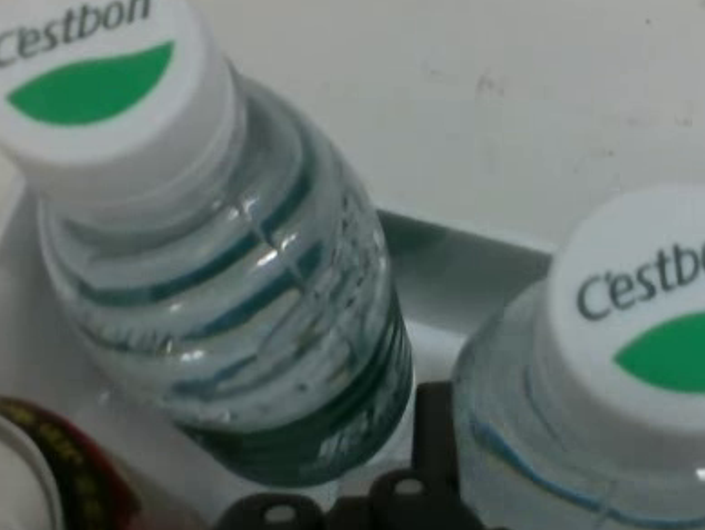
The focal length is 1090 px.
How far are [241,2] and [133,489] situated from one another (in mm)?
188

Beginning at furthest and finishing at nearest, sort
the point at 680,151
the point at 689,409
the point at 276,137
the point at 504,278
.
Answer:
the point at 680,151, the point at 504,278, the point at 276,137, the point at 689,409

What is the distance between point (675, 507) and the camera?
13.8 centimetres

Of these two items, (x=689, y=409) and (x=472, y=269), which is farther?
(x=472, y=269)

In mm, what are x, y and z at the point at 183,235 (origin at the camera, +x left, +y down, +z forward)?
(24, -4, 158)

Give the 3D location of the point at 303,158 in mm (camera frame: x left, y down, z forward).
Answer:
(8, -16, 171)

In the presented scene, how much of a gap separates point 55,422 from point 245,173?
0.08 meters

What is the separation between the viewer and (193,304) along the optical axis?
171 millimetres

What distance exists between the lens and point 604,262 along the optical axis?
0.13 metres

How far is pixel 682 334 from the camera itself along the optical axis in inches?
4.84

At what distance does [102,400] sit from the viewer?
310 mm

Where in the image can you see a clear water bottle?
(635, 471)

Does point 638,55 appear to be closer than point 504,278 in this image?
No

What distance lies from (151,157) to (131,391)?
73mm

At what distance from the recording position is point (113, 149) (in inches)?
5.32

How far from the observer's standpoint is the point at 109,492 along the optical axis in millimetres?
205

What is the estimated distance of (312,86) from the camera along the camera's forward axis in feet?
1.13

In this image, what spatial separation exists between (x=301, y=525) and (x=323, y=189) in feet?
0.20
